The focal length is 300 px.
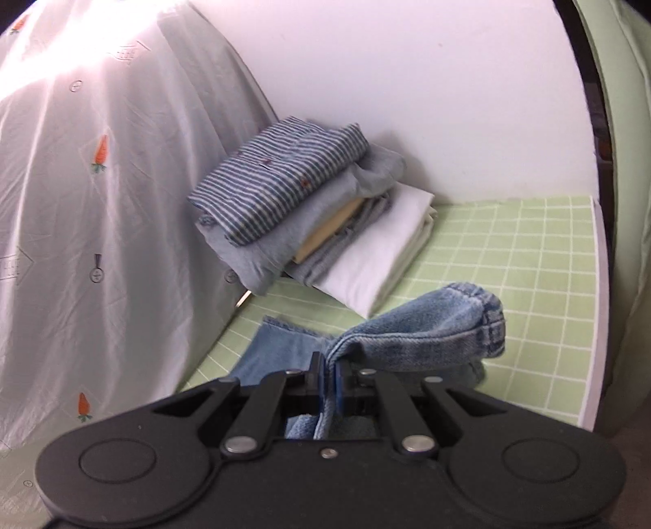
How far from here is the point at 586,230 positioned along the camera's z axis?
0.319 metres

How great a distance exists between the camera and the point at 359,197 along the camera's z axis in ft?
1.509

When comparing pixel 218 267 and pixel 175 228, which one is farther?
pixel 218 267

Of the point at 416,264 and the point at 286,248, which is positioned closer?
the point at 286,248

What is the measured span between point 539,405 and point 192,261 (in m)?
0.605

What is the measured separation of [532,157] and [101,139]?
2.466ft

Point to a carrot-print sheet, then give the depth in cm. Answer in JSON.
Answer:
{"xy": [89, 195], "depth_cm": 40.3}

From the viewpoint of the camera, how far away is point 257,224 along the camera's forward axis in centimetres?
40.4

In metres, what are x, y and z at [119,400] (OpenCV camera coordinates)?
(-0.435, 0.248, 0.477)

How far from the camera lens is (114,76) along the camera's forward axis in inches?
15.05

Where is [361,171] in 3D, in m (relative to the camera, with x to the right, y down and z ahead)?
(0.048, -0.173, 0.462)

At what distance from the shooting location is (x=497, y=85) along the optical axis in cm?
32.9

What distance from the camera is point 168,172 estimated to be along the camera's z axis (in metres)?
0.501

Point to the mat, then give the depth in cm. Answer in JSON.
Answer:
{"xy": [529, 265], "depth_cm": 34.8}

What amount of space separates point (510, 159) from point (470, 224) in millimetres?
136

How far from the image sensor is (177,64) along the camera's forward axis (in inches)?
18.10

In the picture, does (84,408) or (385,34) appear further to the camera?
(84,408)

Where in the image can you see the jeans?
(427, 330)

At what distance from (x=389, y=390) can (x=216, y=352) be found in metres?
0.592

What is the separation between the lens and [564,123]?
29.9 centimetres
